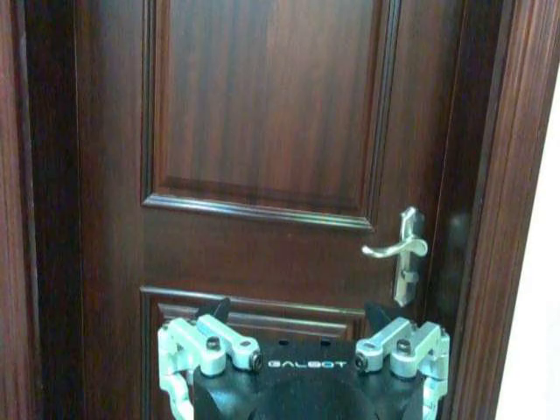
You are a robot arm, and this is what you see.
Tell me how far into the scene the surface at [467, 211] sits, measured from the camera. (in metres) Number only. 0.468
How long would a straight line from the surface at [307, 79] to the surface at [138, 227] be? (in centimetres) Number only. 38.4
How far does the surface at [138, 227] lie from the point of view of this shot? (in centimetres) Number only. 54.9
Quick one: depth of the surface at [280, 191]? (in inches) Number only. 21.6
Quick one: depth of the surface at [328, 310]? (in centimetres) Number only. 57.0
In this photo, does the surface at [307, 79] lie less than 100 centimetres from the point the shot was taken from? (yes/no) Yes
